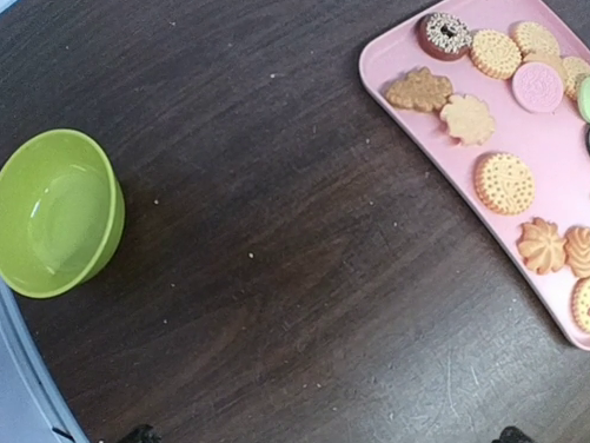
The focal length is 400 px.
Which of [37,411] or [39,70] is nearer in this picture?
[37,411]

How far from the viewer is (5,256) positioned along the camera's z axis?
232 millimetres

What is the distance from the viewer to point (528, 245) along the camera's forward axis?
25.8 centimetres

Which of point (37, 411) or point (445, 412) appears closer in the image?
point (445, 412)

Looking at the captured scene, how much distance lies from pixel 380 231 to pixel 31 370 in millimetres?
312

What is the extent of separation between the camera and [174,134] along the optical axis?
29.1 cm

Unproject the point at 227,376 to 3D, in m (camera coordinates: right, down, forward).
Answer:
(-0.047, 0.105, 0.255)

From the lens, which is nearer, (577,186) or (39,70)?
(577,186)

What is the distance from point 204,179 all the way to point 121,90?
0.378 ft

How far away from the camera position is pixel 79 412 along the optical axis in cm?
25.0

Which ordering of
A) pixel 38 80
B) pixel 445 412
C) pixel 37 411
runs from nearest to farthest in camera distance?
pixel 445 412 < pixel 37 411 < pixel 38 80

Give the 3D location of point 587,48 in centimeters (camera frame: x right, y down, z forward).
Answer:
(27.4, -17.3, 28.4)

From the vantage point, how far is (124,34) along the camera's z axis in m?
0.314

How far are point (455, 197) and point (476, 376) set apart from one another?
0.434ft

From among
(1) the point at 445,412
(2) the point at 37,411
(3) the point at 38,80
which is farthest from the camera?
(3) the point at 38,80

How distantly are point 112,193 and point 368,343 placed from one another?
19.3 centimetres

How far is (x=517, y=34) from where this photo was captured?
0.289 meters

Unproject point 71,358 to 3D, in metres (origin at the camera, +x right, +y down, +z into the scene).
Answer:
(-0.173, 0.101, 0.259)

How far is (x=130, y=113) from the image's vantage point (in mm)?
296

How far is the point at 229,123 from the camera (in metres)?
0.291

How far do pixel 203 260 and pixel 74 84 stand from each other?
0.205 meters

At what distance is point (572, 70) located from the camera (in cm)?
28.0

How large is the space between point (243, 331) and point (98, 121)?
0.676 ft
